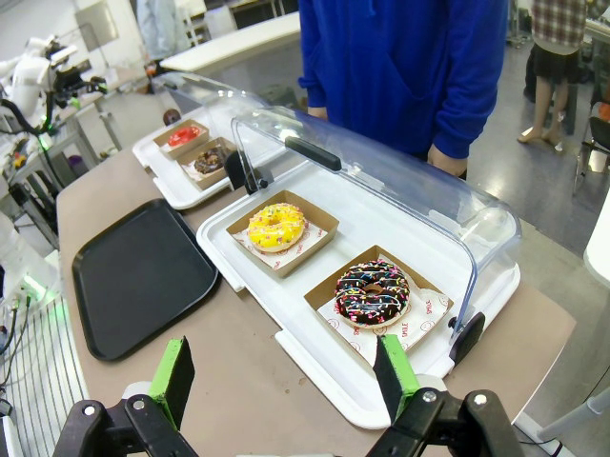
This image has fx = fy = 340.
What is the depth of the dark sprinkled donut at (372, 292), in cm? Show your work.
Actual span ≈ 9.3 cm
Edges: (335, 293), (409, 293)
Span in the image = 409 - 335 = 74 px
Depth = focal length * actual span / span in the image = 340 * 9.3 / 74 = 42.7 cm
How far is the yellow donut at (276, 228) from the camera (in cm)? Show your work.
Actual span ≈ 9.0 cm
Edges: (249, 236), (303, 218)
Span in the image = sqrt((303 - 249)^2 + (236 - 218)^2) = 57 px
Depth = focal length * actual span / span in the image = 340 * 9.0 / 57 = 53.7 cm
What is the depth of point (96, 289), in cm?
57.8
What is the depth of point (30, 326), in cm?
70.0
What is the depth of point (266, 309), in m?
0.461
